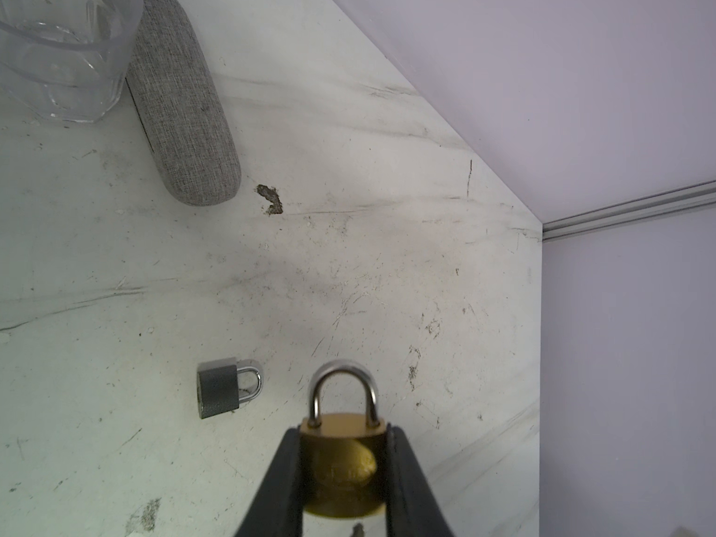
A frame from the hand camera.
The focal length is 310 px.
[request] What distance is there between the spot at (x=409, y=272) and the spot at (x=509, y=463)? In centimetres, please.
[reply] 33.7 cm
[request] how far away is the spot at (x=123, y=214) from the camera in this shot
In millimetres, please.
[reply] 224 mm
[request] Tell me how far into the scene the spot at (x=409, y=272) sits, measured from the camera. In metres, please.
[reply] 0.414 m
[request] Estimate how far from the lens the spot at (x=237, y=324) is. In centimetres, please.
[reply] 26.5 cm
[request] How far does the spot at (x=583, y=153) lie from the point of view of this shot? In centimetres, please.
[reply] 55.9 cm
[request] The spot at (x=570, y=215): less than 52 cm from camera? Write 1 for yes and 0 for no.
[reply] 0
